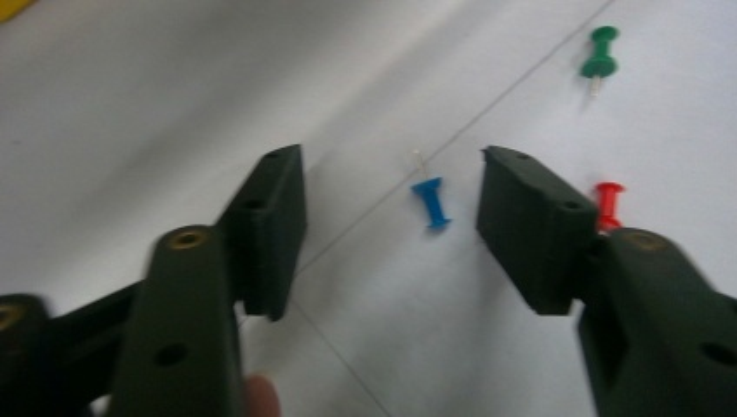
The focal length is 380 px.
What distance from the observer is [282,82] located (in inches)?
4.49

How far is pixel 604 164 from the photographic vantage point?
10.9 centimetres

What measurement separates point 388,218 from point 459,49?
0.184 feet

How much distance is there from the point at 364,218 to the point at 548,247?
0.167 feet

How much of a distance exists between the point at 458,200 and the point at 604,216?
0.04 meters

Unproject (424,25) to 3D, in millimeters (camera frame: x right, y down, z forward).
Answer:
(17, -57, 116)

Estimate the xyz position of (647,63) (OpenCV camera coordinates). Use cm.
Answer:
(8.4, -4.4, 11.3)

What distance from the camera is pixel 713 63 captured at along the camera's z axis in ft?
0.37

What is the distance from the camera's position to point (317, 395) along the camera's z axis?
0.10 metres

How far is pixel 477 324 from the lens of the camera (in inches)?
4.07

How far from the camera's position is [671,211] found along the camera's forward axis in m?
0.11

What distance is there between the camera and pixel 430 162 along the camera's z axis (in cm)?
11.0

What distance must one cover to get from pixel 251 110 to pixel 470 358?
95 millimetres

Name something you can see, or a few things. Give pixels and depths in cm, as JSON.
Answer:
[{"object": "blue pin", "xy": [430, 202], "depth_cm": 10.5}, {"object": "red pin", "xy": [609, 198], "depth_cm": 10.3}, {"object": "green pin", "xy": [598, 56], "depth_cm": 10.8}]

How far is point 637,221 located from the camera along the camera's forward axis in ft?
0.35

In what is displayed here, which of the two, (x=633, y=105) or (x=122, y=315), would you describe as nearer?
(x=122, y=315)
